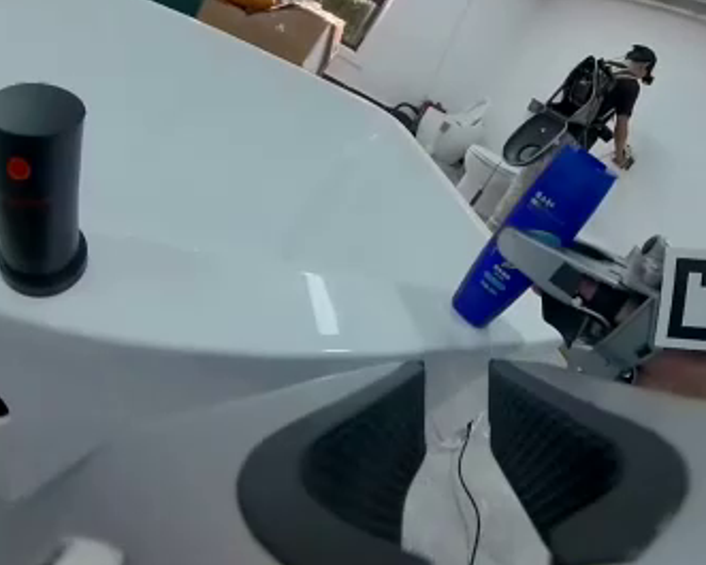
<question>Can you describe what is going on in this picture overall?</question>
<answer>A camera mounted on a gripper looks out over a glossy white surface with a black cylinder standing on it. On the right, another gripper holds a blue container near the edge of the surface. A person in a dark cap and dark shirt is in the background of a white room.</answer>
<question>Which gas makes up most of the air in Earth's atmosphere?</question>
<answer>Nitrogen</answer>
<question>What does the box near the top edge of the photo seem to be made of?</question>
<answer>Cardboard</answer>
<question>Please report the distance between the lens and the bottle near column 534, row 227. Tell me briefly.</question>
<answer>About 0.23 m.</answer>
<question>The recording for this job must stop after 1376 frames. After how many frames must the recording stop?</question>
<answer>It must stop after 1376 frames.</answer>
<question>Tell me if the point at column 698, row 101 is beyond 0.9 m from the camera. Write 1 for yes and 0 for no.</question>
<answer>1</answer>
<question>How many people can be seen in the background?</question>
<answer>One person</answer>
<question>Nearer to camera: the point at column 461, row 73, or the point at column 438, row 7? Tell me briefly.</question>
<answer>Looks like the point at column 438, row 7.</answer>
